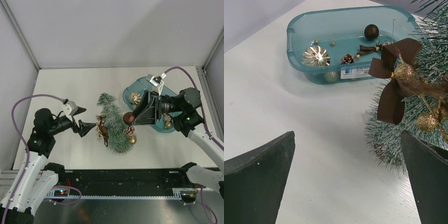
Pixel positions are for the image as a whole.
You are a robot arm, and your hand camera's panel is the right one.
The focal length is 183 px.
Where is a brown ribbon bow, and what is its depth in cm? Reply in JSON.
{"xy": [397, 79], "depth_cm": 14.2}
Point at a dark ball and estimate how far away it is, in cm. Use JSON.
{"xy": [371, 31], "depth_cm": 57.2}
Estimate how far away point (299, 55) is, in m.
0.483
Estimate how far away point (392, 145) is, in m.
0.284
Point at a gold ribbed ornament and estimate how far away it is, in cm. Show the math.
Position in the image: (316, 56)
Endpoints: (303, 54), (330, 58)
Apparent size = √((330 − 303)² + (58 − 54)²) = 27 px
Actual size ≈ 7.0 cm
Depth = focal length × actual size / apparent size = 183 × 7.0 / 27 = 47.4 cm
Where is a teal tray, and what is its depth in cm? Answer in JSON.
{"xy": [294, 52], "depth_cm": 46.7}
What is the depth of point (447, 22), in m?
0.125
